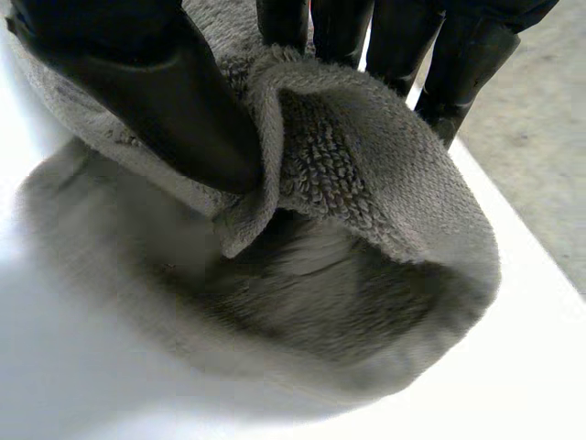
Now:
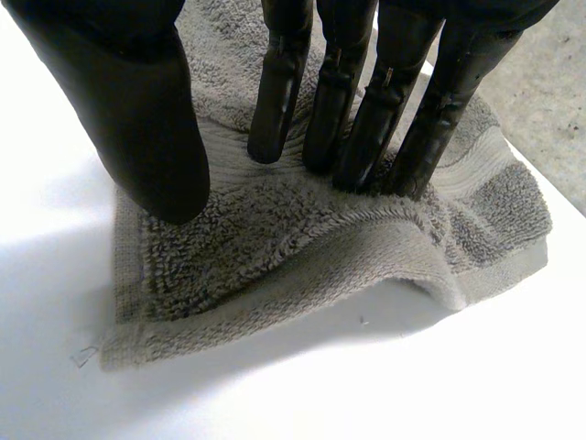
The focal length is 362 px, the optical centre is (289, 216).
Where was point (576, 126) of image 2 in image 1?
[525, 135]
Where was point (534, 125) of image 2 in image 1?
[487, 130]
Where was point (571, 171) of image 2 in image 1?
[517, 179]
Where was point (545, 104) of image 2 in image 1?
[499, 110]
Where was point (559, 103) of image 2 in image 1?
[512, 111]
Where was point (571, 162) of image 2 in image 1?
[517, 170]
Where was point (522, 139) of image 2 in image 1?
[474, 143]
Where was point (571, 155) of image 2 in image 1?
[518, 162]
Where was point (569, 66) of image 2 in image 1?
[524, 76]
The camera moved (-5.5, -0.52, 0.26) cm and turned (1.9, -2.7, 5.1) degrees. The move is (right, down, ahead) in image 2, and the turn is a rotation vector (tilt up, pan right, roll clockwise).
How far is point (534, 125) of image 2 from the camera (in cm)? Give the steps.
In image 1: (487, 130)
Lens distortion: small
With the camera's turn undone = (487, 130) rotated by (-1.9, 2.7, -5.1) degrees = (500, 122)
Disparity in x = 500 - 534 = -34 px
Pixels from centre = 500 - 289 = 211 px
Depth = (focal length * move right - pixels from centre * move ahead) / disparity = (362 * (-5.5) - 211 * 0.26) / (-34) = (-1991 - 54.86) / (-34) = -2045.86 / (-34) = 60.2 cm
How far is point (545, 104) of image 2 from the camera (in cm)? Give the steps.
In image 1: (499, 110)
Lens distortion: small
With the camera's turn undone = (499, 110) rotated by (-1.9, 2.7, -5.1) degrees = (510, 101)
Disparity in x = 510 - 545 = -35 px
Pixels from centre = 510 - 289 = 221 px
Depth = (focal length * move right - pixels from centre * move ahead) / disparity = (362 * (-5.5) - 221 * 0.26) / (-35) = (-1991 - 57.46) / (-35) = -2048.46 / (-35) = 58.5 cm
